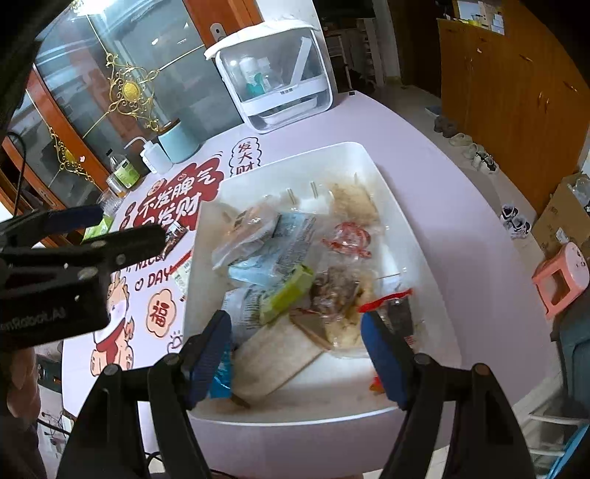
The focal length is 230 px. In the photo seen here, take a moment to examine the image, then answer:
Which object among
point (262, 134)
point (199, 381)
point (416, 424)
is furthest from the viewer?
point (262, 134)

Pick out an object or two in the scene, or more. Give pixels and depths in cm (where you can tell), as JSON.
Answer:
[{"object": "green packet", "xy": [291, 292], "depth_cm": 20.5}, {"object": "red-edged dark packet", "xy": [394, 309], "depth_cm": 19.1}, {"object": "white lidded storage box", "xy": [280, 77], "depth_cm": 44.5}, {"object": "pink stool", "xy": [562, 275]}, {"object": "squeeze bottle", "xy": [155, 157], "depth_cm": 59.7}, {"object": "white tray", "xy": [324, 409]}]

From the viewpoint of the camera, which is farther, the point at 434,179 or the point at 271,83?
the point at 271,83

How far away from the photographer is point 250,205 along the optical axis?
0.364 metres

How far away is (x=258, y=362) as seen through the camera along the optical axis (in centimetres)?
20.5

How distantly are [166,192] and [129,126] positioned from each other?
1.266ft

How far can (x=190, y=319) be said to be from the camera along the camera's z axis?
0.216m

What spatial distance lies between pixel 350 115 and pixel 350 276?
0.492 metres

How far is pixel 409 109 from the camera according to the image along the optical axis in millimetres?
1768

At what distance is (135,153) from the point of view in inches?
26.05

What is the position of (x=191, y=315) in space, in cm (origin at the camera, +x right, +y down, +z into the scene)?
(-11.3, 6.8, 22.0)

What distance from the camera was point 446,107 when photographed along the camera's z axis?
137.3cm

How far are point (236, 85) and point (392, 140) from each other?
1.299 feet

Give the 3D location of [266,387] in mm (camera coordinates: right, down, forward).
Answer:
(-32, 143, 209)

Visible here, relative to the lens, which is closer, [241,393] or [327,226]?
[241,393]

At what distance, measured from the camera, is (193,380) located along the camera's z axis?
6.7 cm

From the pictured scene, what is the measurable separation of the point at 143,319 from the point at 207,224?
23.3cm

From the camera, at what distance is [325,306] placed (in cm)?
20.1
